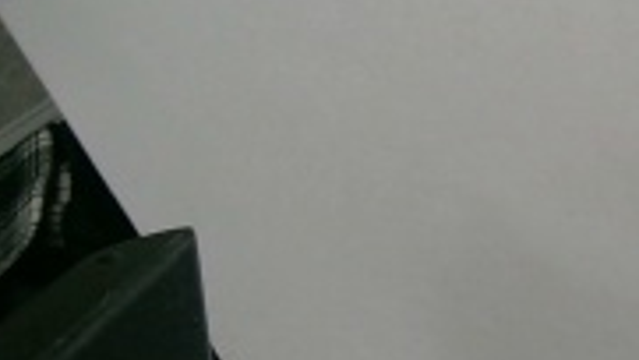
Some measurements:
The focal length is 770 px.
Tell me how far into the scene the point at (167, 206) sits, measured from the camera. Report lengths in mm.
272mm.
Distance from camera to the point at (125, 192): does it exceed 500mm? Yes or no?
No.
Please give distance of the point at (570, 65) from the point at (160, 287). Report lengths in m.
0.198m.
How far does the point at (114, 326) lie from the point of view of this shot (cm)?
7.8cm.
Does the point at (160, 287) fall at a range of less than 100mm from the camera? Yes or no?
Yes.
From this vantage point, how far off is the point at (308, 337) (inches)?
8.8in.
